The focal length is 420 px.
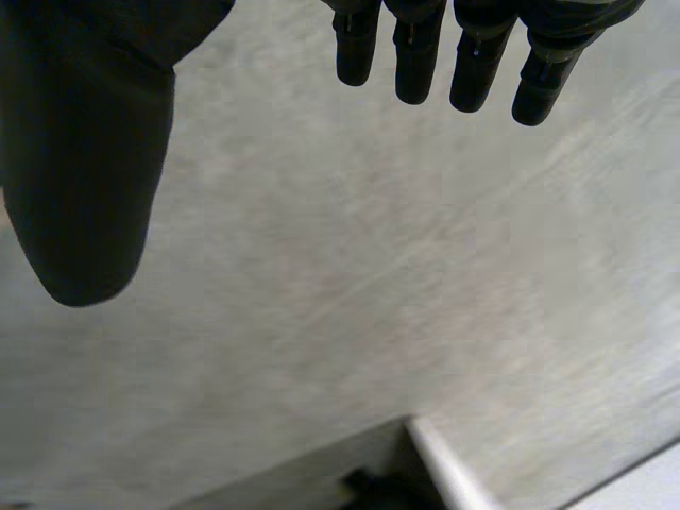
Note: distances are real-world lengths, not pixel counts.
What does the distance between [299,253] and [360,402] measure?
17.62 inches

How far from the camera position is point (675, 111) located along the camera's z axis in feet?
2.638

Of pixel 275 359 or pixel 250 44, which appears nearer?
pixel 250 44

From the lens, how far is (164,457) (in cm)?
90.2

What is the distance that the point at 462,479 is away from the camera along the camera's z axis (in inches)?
45.87

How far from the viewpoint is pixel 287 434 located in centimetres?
97.3

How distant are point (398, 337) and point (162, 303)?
0.487 meters

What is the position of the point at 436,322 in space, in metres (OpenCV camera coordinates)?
(0.219, 0.156, 0.919)

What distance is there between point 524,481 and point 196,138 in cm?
151.4

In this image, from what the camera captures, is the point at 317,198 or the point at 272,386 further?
the point at 272,386

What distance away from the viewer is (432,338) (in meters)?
0.942

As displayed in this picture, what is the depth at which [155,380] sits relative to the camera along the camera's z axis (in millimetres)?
798

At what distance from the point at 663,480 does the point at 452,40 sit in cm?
175.0

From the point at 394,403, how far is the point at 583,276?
0.540m

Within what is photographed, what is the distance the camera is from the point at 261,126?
61.5 cm

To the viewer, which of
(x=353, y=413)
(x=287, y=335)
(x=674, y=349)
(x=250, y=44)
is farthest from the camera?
(x=674, y=349)

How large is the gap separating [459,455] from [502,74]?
3.435ft

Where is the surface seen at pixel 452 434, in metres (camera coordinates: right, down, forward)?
(0.322, 0.508, 1.159)

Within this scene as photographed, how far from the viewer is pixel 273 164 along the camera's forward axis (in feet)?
2.125

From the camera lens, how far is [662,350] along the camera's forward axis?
123.3cm

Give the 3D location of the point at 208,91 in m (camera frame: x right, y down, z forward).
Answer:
(-0.175, -0.219, 0.573)

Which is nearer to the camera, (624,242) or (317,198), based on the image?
(317,198)

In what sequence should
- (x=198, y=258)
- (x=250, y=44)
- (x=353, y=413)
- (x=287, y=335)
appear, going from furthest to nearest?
(x=353, y=413), (x=287, y=335), (x=198, y=258), (x=250, y=44)
